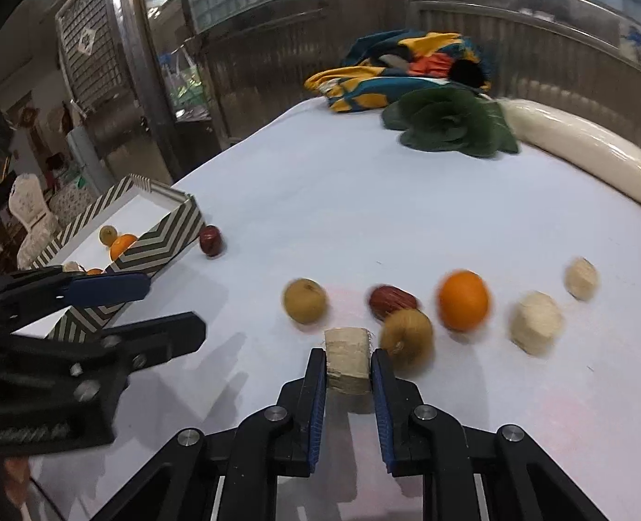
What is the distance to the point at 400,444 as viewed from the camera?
6.4cm

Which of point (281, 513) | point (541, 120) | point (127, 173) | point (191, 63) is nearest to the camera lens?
point (281, 513)

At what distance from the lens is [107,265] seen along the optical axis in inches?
9.80

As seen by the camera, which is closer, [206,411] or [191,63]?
[206,411]

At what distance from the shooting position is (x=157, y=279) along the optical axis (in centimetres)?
21.5

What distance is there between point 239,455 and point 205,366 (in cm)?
10.5

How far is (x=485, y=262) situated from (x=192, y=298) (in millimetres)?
205

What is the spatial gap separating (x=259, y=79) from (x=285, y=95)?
0.12 metres

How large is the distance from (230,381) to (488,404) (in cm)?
13.5

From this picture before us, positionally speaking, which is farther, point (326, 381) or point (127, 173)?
point (127, 173)

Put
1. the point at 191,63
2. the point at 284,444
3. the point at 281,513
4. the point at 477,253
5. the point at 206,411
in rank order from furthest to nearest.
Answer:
the point at 191,63
the point at 477,253
the point at 206,411
the point at 281,513
the point at 284,444

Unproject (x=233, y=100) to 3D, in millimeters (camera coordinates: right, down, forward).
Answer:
(-341, -616, 942)

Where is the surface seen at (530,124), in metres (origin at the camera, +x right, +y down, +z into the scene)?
(0.263, -0.185, 0.266)

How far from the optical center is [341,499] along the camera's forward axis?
3.58 inches

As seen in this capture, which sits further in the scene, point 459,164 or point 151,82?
point 151,82

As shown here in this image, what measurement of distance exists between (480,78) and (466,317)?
476 mm

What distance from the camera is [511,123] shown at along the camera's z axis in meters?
0.29

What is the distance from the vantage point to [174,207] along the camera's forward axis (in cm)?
27.3

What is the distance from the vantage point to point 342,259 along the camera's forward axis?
19.1 centimetres

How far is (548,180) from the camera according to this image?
228 mm

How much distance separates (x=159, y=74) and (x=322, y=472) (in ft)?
6.85

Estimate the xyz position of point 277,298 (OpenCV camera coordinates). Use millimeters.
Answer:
(-27, 24, 177)

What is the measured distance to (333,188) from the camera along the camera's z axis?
257 mm
